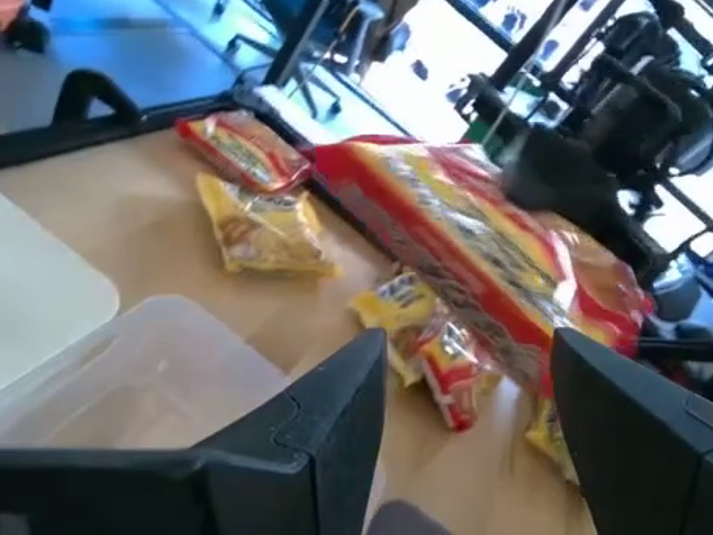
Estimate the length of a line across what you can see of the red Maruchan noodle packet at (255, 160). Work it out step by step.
Real span ≈ 12.8 cm
Opposite edges: (204, 118), (290, 188)
Apparent span = √((290 − 204)² + (188 − 118)²) = 111 px
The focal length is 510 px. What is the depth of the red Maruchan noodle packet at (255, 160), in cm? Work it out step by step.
Depth = focal length × real span ÷ apparent span = 510 × 12.8 ÷ 111 = 58.8 cm
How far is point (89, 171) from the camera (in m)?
0.463
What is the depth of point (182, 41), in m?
2.453
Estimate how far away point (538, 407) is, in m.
0.633
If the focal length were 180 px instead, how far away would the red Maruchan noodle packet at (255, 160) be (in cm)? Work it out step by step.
Depth = focal length × real span ÷ apparent span = 180 × 12.8 ÷ 111 = 20.8 cm
